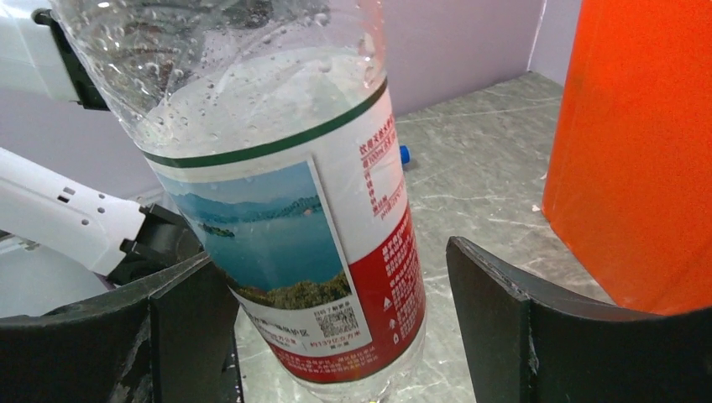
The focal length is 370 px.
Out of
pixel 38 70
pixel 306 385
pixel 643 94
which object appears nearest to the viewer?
pixel 306 385

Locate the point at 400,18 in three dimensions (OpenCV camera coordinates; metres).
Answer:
(0.066, -0.313, 0.628)

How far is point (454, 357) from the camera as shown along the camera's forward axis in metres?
0.38

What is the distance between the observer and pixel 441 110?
725 millimetres

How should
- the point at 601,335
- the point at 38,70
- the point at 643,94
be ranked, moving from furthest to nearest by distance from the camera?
the point at 643,94 > the point at 38,70 > the point at 601,335

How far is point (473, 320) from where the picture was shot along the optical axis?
0.12m

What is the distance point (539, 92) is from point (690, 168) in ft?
1.66

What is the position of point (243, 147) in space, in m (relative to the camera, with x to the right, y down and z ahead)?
(-0.022, -0.010, 0.067)

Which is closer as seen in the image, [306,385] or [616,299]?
[306,385]

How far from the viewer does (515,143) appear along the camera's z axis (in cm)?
62.1

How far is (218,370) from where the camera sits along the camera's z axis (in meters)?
0.12

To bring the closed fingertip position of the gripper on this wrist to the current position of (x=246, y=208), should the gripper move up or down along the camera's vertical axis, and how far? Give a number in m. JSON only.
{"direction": "up", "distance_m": 0.017}

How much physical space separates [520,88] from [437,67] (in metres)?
0.18

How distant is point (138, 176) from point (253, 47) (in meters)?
0.68

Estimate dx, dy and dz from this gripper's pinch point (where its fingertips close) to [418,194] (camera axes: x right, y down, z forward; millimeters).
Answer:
(92, -27, 415)

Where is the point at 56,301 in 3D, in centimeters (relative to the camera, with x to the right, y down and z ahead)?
(-42.9, 14.3, 50.5)

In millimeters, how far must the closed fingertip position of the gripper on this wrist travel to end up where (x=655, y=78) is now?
281

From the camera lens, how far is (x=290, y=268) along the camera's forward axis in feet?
0.28

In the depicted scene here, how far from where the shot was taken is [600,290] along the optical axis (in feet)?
1.36

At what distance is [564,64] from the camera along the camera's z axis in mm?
718

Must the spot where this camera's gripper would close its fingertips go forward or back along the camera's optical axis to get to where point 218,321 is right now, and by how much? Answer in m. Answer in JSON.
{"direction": "back", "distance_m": 0.030}

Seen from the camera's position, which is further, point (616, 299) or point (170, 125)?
point (616, 299)

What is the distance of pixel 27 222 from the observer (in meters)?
0.31

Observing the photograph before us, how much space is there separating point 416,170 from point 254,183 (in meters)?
0.55

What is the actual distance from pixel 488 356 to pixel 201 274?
0.09m
